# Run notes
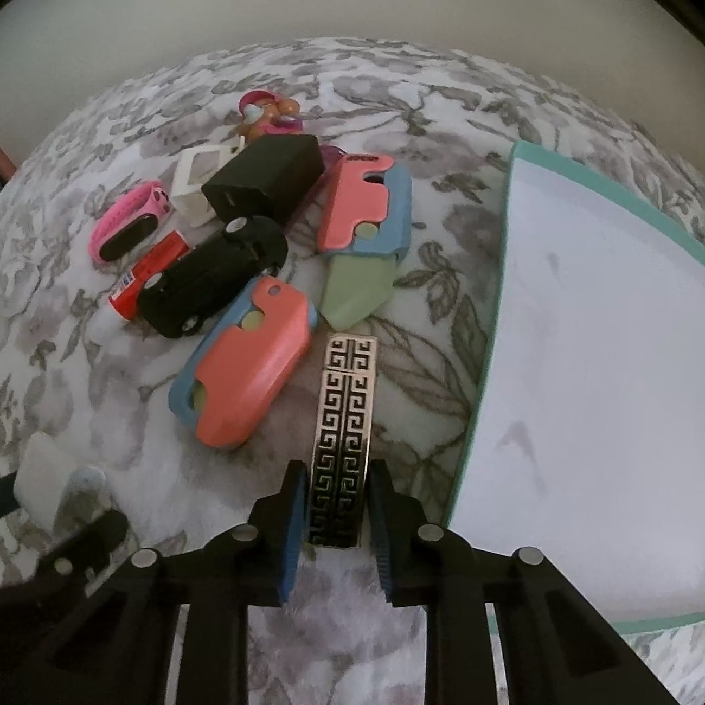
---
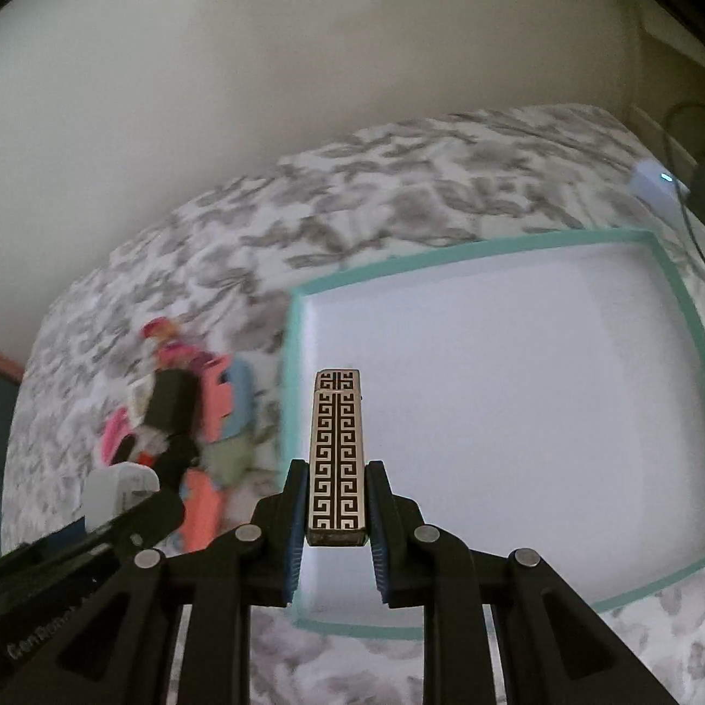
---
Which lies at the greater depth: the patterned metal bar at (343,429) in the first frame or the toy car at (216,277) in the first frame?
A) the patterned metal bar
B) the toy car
B
